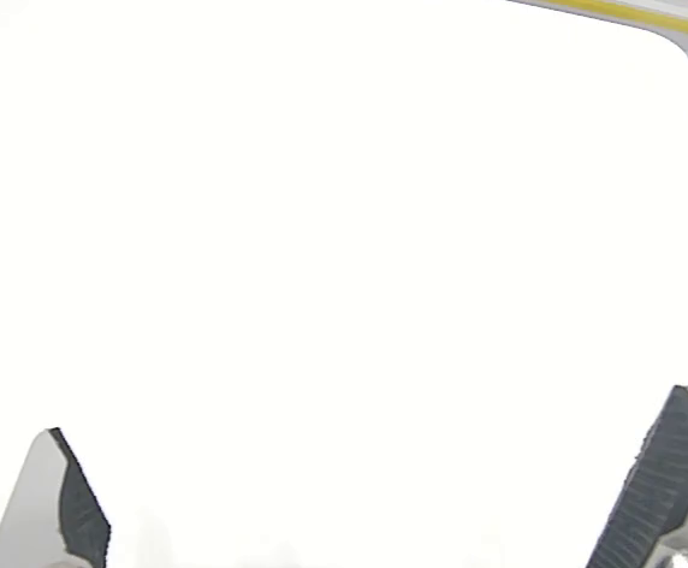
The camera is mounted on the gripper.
Q: Who's farther from the camera here, the surface at column 73, row 525 or the surface at column 628, row 143?
A: the surface at column 628, row 143
Q: From this vantage point, how far off is the surface at column 64, row 497? Roughly is fine.
A: about 96 mm
Q: Camera-to-surface at column 208, row 157 range? Roughly is fine.
A: about 303 mm
Q: Compute the depth of the surface at column 99, row 157 in camera coordinates. Roughly is fine.
A: about 293 mm
